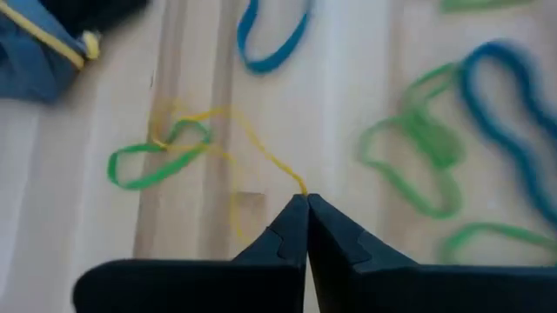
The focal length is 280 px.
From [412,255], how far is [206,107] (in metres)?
0.164

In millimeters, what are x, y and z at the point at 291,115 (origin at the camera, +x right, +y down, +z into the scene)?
(7, -29, 190)

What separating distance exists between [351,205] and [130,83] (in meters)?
0.177

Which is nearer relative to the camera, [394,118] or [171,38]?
[394,118]

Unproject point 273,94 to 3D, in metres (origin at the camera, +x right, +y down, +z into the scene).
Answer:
(-0.005, -0.044, 0.193)

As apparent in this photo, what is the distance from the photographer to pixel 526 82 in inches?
7.04

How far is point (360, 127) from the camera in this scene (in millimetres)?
184

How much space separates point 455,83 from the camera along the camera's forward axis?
18.3 cm

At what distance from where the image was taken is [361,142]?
18.3 centimetres

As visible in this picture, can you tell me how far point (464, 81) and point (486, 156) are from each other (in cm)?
5.0

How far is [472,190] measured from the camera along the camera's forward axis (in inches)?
6.81

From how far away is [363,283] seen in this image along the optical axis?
0.055 meters

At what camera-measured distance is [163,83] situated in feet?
0.659

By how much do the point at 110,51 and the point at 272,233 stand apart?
210 millimetres

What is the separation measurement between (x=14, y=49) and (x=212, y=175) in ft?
0.473

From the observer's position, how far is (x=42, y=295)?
0.187 m

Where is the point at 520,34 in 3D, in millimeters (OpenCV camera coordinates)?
(158, -82, 184)

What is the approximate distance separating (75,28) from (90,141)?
78mm

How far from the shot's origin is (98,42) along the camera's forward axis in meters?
0.208
